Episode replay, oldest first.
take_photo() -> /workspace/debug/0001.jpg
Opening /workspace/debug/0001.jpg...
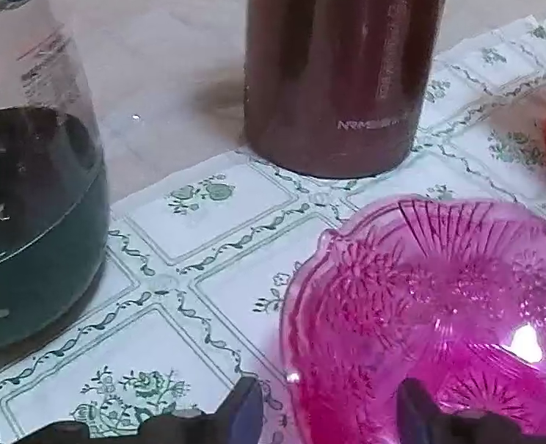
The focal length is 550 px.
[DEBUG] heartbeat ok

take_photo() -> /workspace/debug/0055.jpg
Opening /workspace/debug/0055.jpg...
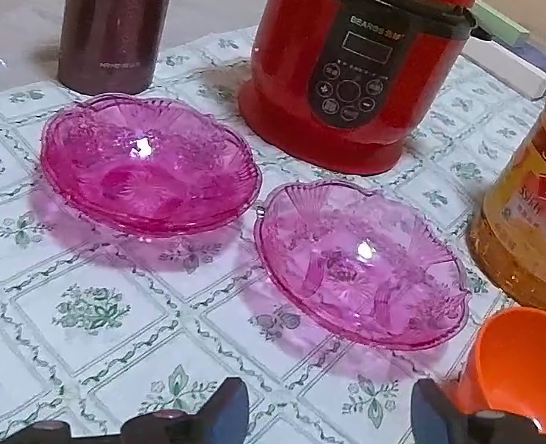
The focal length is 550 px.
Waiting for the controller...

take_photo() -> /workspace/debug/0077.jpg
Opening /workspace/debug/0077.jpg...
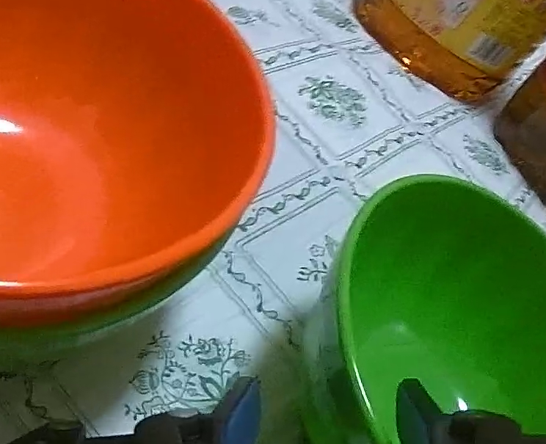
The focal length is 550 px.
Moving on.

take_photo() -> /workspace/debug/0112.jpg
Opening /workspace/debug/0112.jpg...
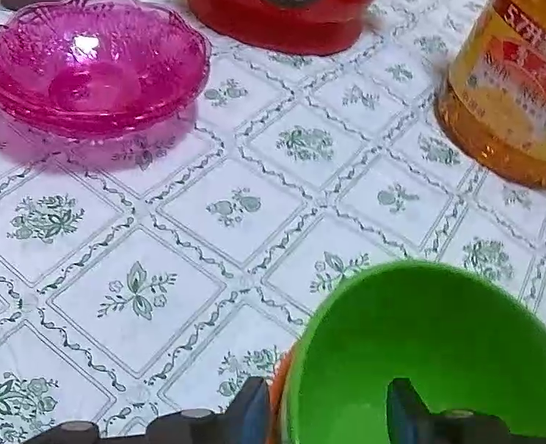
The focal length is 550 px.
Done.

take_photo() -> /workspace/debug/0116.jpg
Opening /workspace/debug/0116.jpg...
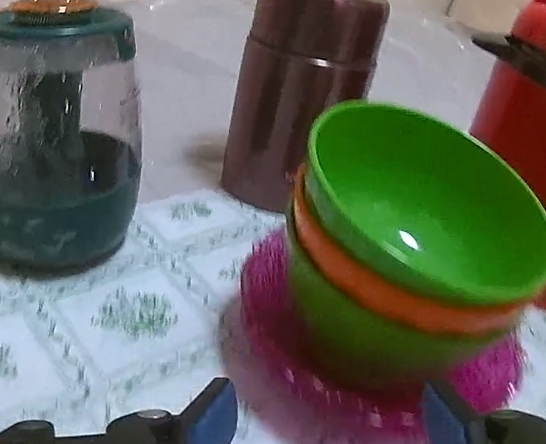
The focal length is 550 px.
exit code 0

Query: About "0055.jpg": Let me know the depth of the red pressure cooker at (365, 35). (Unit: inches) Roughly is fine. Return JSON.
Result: {"estimate_in": 19}
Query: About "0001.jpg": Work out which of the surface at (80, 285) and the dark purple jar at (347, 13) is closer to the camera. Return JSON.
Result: {"estimate": "surface at (80, 285)"}
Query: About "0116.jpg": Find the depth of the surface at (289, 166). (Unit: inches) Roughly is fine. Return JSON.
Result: {"estimate_in": 18}
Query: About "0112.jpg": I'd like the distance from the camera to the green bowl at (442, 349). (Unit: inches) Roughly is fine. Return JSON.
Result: {"estimate_in": 9}
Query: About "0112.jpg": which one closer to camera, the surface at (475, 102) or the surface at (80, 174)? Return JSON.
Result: {"estimate": "surface at (80, 174)"}
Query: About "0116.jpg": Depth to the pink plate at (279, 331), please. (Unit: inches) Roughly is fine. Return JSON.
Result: {"estimate_in": 11}
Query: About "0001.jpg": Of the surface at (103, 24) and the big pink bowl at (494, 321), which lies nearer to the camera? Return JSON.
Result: {"estimate": "big pink bowl at (494, 321)"}
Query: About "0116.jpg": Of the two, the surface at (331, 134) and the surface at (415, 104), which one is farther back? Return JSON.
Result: {"estimate": "surface at (415, 104)"}
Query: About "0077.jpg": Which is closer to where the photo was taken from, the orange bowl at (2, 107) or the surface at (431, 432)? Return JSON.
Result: {"estimate": "surface at (431, 432)"}
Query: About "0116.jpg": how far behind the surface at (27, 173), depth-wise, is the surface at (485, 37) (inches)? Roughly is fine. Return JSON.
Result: {"estimate_in": 6}
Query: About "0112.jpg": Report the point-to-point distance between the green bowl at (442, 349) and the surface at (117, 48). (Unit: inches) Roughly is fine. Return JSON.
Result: {"estimate_in": 14}
